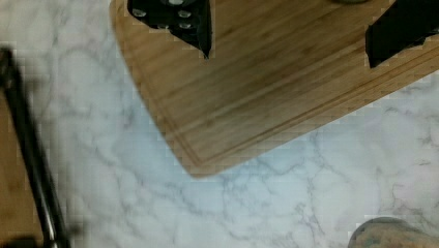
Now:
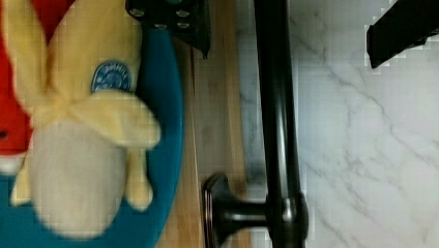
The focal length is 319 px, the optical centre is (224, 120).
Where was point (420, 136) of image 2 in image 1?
[157, 187]
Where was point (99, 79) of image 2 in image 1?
out of view
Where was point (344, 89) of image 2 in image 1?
[112, 169]
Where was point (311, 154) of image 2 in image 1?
[103, 214]
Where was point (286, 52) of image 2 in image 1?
[40, 165]
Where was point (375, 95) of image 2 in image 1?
[129, 169]
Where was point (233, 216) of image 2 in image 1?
out of view
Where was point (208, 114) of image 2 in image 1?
[10, 208]
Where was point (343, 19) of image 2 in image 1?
[102, 129]
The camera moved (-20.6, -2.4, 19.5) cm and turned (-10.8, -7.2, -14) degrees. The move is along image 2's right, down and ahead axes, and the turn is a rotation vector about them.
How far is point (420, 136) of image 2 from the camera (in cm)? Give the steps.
Match in image 1: (157, 187)
Lens distortion: small
Corrected for the turn = (157, 187) rotated by (10.8, 7.2, 14) degrees = (192, 113)
Shift in x = 192 - 420 = -228 px
Pixels from centre = 192 - 224 = -32 px
Depth = (focal length * move right - pixels from centre * move ahead) / shift = (319 * (-20.6) - (-32) * 19.5) / (-228) = (-6571.4 - (-624)) / (-228) = -5947.4 / (-228) = 26.1 cm
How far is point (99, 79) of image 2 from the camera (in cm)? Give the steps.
Match in image 1: out of view, so can't triangulate
Depth: about 14.7 cm
